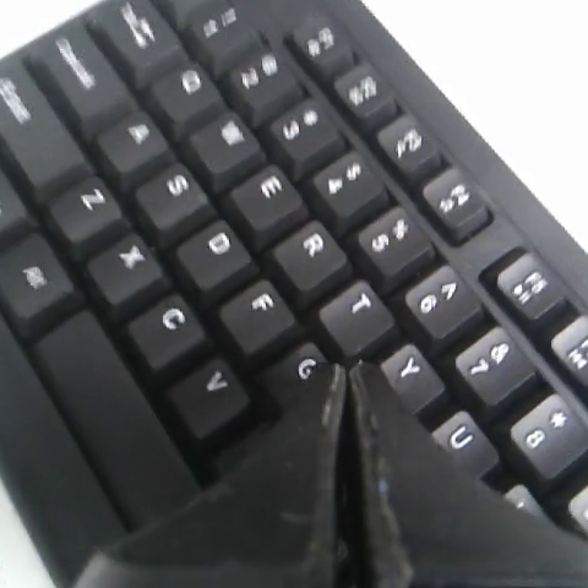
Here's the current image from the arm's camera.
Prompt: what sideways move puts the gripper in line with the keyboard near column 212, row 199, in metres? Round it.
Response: From here, 0.03 metres to the left.

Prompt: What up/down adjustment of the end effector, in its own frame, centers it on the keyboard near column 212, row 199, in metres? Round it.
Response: It's 0.04 metres up in the gripper's frame.

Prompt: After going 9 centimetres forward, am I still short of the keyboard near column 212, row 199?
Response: No

